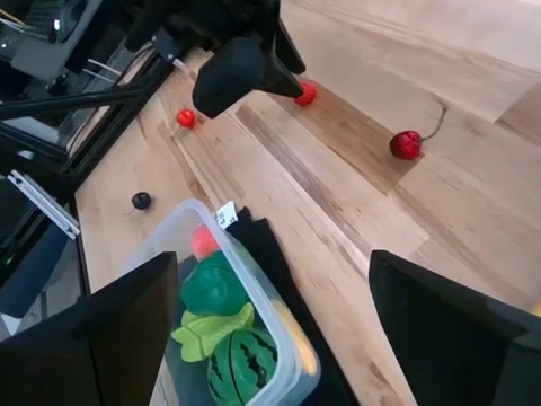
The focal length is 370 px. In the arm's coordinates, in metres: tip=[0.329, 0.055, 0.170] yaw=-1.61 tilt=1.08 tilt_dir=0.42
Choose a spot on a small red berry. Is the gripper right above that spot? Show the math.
Small red berry: pixel (306, 99)
Where the gripper would land: (446, 350)
Offset right in the picture ~ -0.063 m
Offset up in the picture ~ 0.244 m
Picture right, in the arm's axes = (cos(yaw), sin(yaw)) = (cos(-1.61), sin(-1.61)) = (-0.039, -0.999)
Picture up, in the arm's axes = (-sin(yaw), cos(yaw)) = (0.999, -0.039)
Move = offset right * picture right + offset up * picture up = -0.063 * (-0.039, -0.999) + 0.244 * (0.999, -0.039) = (0.246, 0.053) m
Target = tip + move = (0.329, 0.055) + (0.246, 0.053) = (0.575, 0.108) m
Distance to move = sqrt(0.246**2 + 0.053**2) = 0.252 m
Lined up (within 0.02 m)? 0.252 >= 0.02, so no
